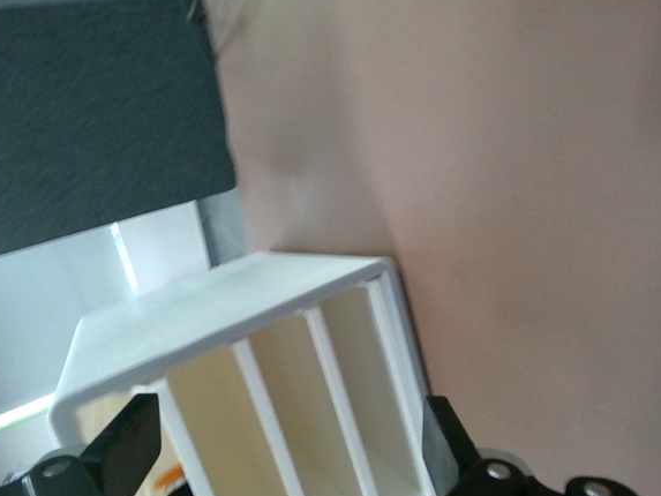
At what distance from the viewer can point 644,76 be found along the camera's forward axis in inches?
7.73

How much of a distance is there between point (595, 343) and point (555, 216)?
7.7 cm

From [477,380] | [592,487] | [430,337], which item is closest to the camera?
[592,487]

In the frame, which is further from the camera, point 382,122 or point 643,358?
point 382,122

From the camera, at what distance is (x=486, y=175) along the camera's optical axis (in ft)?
0.950

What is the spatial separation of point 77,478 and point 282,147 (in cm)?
48.4

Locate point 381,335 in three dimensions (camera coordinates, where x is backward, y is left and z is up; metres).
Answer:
(-0.428, -0.048, -0.083)

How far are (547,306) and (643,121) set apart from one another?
0.121 metres

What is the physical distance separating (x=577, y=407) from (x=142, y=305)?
46.7 centimetres

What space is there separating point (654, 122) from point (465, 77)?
4.39 inches

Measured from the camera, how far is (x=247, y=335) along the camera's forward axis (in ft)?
1.169

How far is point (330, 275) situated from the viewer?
1.302 feet

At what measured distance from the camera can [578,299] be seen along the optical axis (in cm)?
25.9

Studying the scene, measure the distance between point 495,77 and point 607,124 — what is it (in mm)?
70

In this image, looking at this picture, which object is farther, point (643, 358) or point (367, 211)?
point (367, 211)

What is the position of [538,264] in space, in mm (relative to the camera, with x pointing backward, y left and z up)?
(-276, -127, -10)

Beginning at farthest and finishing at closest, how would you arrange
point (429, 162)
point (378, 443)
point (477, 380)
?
point (378, 443) → point (477, 380) → point (429, 162)

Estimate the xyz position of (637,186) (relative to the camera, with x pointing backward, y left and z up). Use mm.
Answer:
(-212, -144, 29)

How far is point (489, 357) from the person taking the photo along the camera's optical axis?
13.44 inches

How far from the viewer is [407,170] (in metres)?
0.356

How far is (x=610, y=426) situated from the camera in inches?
10.49

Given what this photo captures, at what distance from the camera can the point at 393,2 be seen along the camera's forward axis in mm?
311
